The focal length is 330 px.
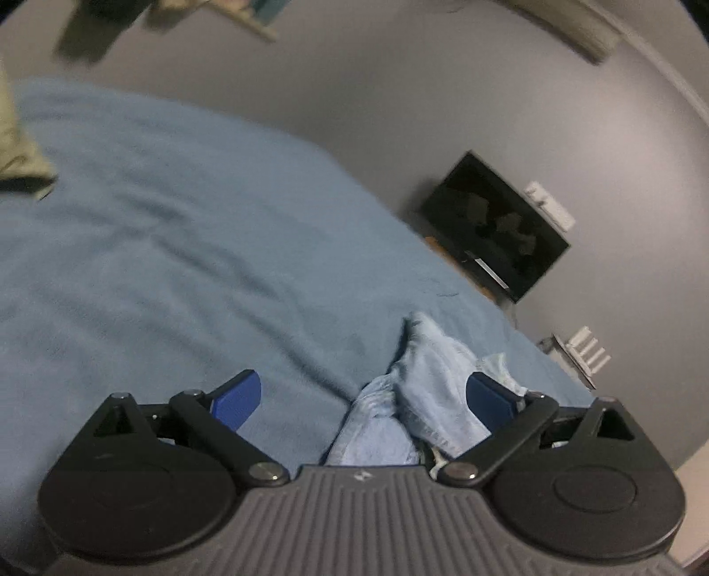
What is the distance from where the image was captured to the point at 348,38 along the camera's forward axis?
1730 millimetres

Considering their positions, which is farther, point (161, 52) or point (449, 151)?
point (449, 151)

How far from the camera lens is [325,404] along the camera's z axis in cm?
27.9

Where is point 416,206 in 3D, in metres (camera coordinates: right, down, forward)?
(0.351, -0.554, 1.973)

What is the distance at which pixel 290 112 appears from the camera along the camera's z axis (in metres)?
1.955

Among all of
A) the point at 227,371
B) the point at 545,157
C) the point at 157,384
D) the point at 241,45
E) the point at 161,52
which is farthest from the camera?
the point at 545,157

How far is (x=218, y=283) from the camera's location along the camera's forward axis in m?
0.295

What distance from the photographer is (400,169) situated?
1.965 meters

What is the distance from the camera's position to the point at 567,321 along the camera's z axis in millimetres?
1757

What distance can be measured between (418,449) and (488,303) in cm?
72.5

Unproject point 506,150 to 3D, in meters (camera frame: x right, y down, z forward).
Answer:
(0.891, -0.883, 1.723)

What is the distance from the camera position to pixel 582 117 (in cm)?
149.3

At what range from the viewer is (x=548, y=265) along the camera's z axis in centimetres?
162.3

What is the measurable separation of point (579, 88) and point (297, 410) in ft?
7.776

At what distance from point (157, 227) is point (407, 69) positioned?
218.2 centimetres

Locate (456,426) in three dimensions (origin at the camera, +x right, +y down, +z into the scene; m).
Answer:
(0.119, 0.163, 0.375)

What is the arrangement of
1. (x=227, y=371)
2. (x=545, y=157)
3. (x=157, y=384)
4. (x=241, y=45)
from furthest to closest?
1. (x=545, y=157)
2. (x=241, y=45)
3. (x=227, y=371)
4. (x=157, y=384)

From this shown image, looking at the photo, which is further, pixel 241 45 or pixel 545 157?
pixel 545 157

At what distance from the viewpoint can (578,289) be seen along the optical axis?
5.593ft

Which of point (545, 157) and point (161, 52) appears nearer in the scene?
point (161, 52)

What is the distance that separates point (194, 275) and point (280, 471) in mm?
264

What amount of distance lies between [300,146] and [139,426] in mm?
966

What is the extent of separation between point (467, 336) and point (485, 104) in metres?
1.758
